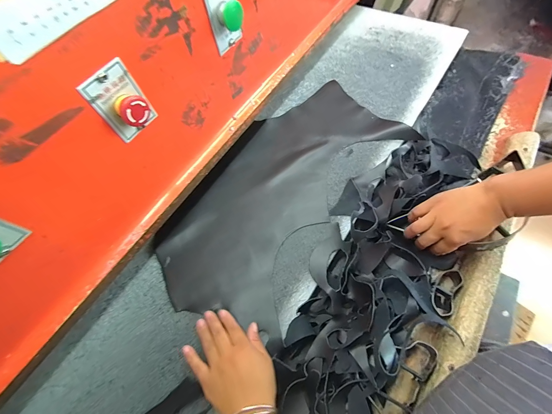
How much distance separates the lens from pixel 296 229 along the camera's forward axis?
1.601ft

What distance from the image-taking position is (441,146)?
22.28 inches

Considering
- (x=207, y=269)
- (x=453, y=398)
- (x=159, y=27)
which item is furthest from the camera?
(x=207, y=269)

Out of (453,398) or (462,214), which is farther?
(462,214)

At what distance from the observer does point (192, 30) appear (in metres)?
0.366

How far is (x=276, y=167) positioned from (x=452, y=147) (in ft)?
1.236

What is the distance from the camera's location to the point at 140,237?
437mm

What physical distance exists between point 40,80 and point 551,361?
513 millimetres

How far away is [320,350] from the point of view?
1.281ft

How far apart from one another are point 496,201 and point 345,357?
11.87 inches

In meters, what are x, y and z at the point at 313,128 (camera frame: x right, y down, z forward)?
(0.088, -0.183, 0.605)

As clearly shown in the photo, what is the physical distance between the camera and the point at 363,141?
22.07 inches

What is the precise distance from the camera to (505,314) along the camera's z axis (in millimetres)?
1137

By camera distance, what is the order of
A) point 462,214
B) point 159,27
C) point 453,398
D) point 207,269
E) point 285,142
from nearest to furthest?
point 453,398 < point 159,27 < point 462,214 < point 207,269 < point 285,142

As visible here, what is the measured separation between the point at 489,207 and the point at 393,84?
0.403 m

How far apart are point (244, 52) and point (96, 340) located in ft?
1.834

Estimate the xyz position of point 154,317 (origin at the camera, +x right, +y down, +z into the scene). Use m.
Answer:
(-0.201, 0.183, 0.429)

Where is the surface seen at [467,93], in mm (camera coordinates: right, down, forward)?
(470, -278, 636)

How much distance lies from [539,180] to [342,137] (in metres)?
0.335

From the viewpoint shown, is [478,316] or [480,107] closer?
[478,316]

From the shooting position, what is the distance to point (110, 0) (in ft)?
0.887

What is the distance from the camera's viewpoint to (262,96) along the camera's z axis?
1.840 feet

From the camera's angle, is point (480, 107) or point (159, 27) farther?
point (480, 107)
